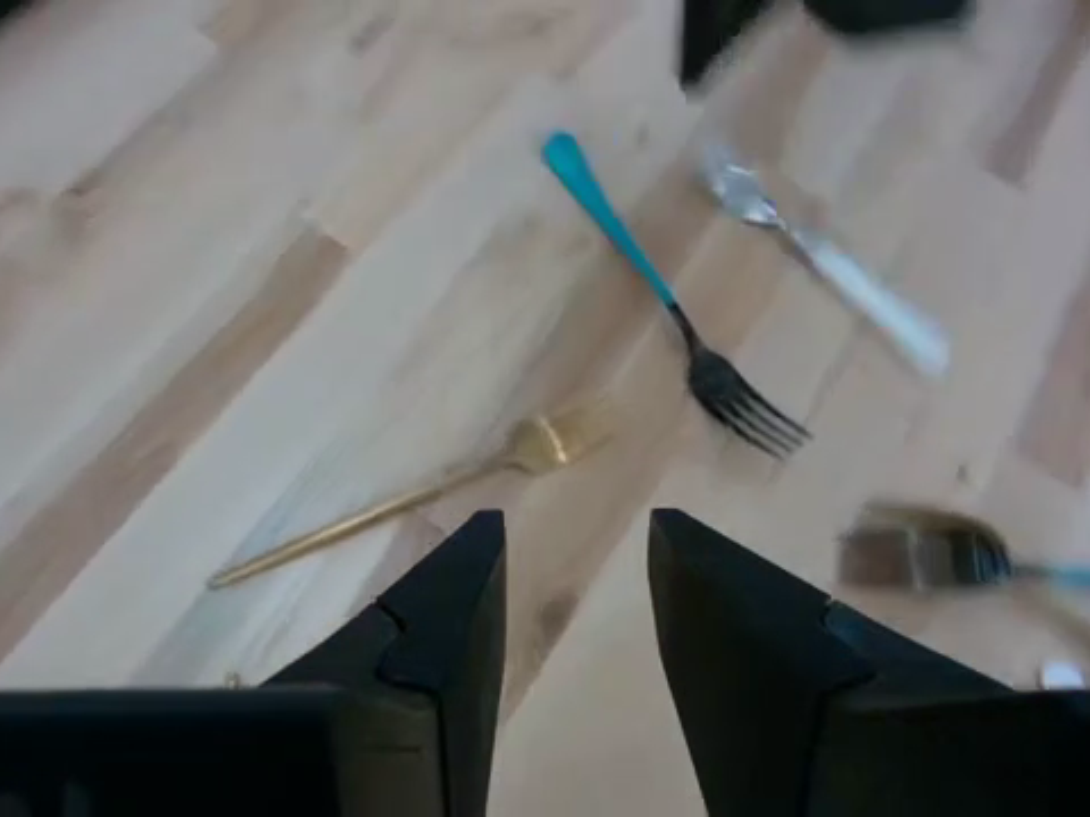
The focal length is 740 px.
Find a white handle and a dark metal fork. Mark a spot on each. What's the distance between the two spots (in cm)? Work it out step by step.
White handle: at (920, 339), depth ≈ 37.1 cm
Dark metal fork: at (723, 393), depth ≈ 34.6 cm
Gap in the image plane ≈ 11.2 cm
Depth gap = 37.1 - 34.6 = 2.5 cm
Total distance = √(gap in the image plane² + depth gap²) = √(11.2² + 2.5²) = 11.5 cm
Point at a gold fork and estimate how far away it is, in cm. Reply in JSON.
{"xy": [552, 441], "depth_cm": 33.2}
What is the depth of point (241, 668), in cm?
28.8
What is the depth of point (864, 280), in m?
0.379
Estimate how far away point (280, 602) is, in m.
0.298
